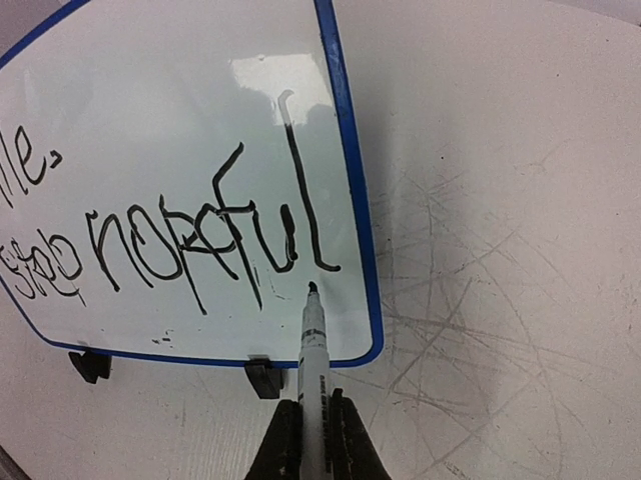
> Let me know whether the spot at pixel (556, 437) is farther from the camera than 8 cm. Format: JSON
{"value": true}
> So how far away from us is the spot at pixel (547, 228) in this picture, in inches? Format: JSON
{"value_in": 8.3}
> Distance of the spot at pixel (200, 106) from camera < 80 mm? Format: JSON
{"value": false}
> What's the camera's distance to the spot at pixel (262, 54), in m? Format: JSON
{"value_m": 0.105}
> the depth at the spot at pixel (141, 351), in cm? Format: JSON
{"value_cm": 21.1}
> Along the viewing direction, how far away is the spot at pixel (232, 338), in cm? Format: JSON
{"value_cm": 18.4}
